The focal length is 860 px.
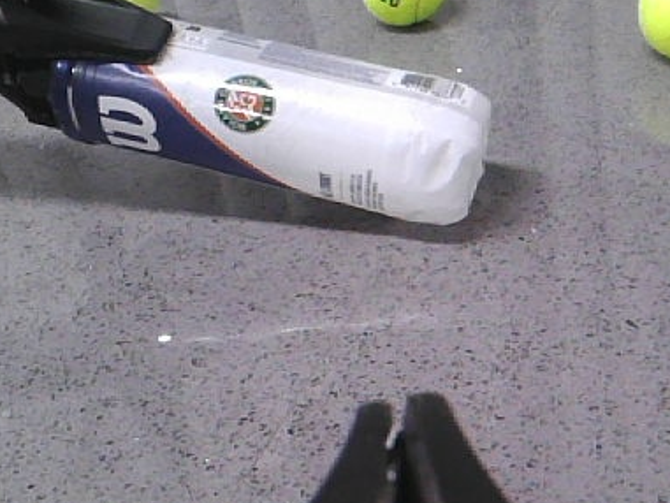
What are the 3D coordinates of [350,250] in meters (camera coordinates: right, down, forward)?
(0.008, 0.000, 0.443)

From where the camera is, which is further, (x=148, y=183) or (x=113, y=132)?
(x=148, y=183)

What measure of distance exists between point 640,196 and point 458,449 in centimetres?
38.1

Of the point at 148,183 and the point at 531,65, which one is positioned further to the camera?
the point at 531,65

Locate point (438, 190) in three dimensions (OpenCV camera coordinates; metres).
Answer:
(0.050, -0.029, 0.417)

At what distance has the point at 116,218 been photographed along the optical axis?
19.74 inches

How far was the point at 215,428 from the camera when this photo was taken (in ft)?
1.185

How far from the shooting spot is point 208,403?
0.373 meters

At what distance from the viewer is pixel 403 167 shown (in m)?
0.414

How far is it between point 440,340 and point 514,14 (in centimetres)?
36.1

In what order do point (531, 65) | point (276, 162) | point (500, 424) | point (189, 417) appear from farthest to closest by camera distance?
point (531, 65) → point (276, 162) → point (189, 417) → point (500, 424)

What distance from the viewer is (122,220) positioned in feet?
1.637

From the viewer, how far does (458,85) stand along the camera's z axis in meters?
0.430

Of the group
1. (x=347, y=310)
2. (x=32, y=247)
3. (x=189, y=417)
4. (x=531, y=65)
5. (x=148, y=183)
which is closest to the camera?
(x=189, y=417)

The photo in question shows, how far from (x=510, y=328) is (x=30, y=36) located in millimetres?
259

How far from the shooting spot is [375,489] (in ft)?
0.290

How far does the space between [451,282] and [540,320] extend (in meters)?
0.050

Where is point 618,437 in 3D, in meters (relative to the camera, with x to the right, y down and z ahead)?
(0.107, 0.070, 0.325)

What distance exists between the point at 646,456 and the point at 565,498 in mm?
36

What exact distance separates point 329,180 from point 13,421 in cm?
17.7

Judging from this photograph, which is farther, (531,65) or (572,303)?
(531,65)

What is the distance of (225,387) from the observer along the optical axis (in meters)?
0.379

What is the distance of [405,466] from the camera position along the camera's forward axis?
0.307ft
